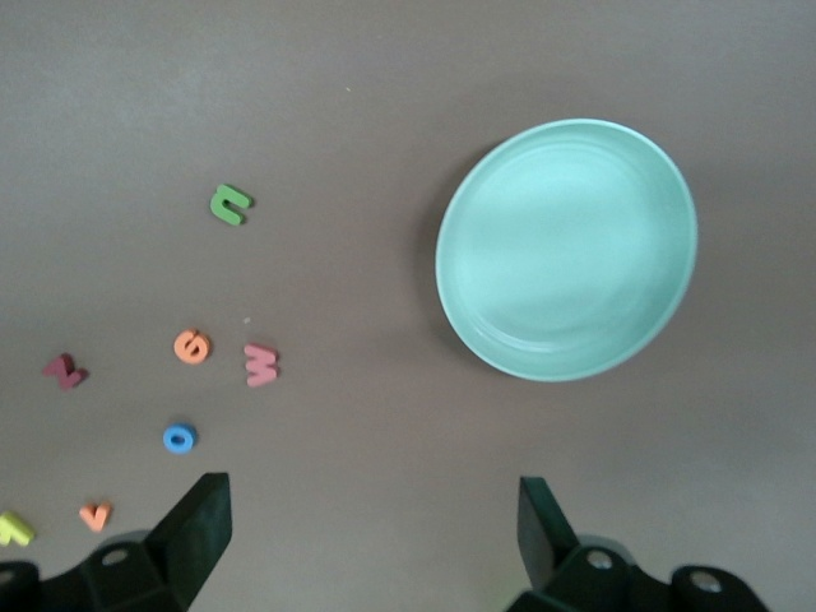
1. For a two-finger grasp, how wide is the blue plate at (x=568, y=242)? A rough figure will do.
approximately 198 millimeters
